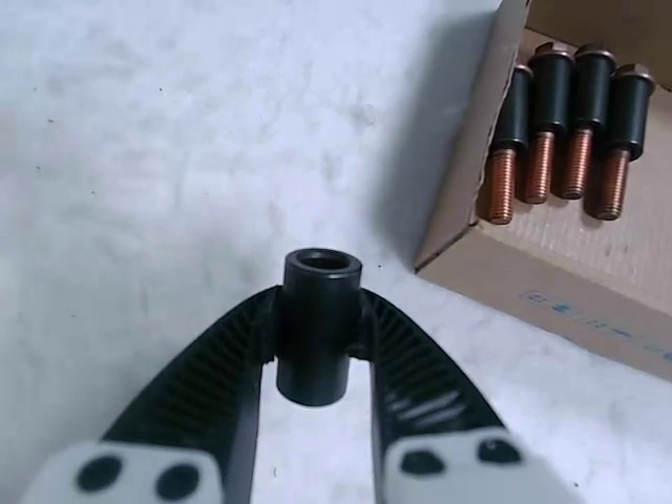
The sleeve at pixel (317, 326) appears at a camera distance of 118 millimeters.
Looking through the camera, the spot at (312, 308) is about 117 millimeters away.
The camera is separated from the spot at (651, 140) by 232 millimeters.
Comparing the spot at (383, 183) and the spot at (167, 338), the more distant object is the spot at (383, 183).
The spot at (391, 235) lies at roughly 194 millimeters from the camera.
The depth of the spot at (153, 301) minus the depth of the spot at (273, 334) comes out to 50 millimeters.
